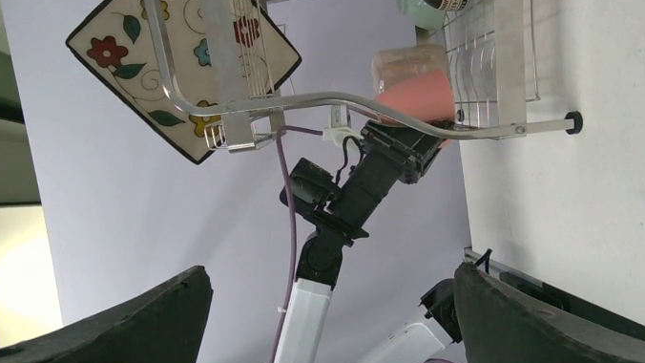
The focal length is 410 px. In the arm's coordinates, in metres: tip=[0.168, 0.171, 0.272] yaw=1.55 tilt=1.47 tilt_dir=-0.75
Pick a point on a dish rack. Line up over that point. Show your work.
Dish rack: pixel (502, 106)
Where the gripper would land: right of the image
Error right in the image ≈ -0.067 m
Error up in the image ≈ -0.295 m
Image right, in the arm's axes = (cos(yaw), sin(yaw)) = (cos(1.55), sin(1.55)) = (0.021, 1.000)
Image up, in the arm's axes = (-sin(yaw), cos(yaw)) = (-1.000, 0.021)
Move = error right × image right + error up × image up = -0.067 × (0.021, 1.000) + (-0.295) × (-1.000, 0.021) = (0.294, -0.073) m
Target = tip + move = (0.168, 0.171) + (0.294, -0.073) = (0.462, 0.098) m
Length of the move = √(0.294² + (-0.073)²) = 0.303 m
Already lined up (within 0.02 m)? 0.303 ≥ 0.02, so no
